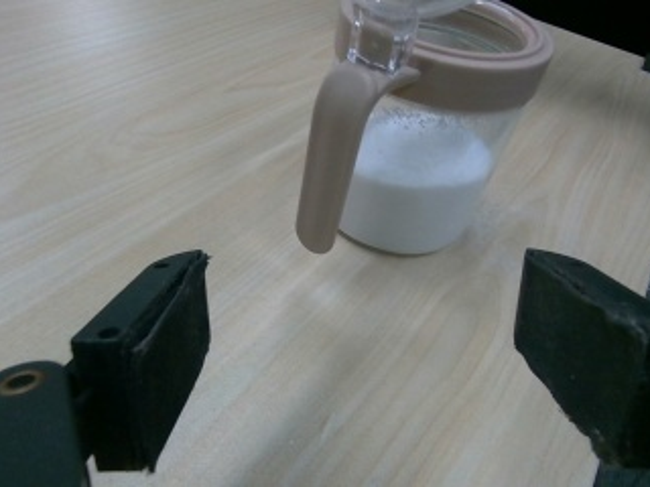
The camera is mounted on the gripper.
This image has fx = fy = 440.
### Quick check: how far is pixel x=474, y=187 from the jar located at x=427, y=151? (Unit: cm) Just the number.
3.7

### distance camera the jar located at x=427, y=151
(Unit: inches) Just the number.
6.4

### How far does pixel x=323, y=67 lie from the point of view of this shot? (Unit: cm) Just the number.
32.8

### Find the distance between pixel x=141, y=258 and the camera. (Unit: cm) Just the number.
18.6

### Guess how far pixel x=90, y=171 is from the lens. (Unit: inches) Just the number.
8.6

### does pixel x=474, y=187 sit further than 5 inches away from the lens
yes

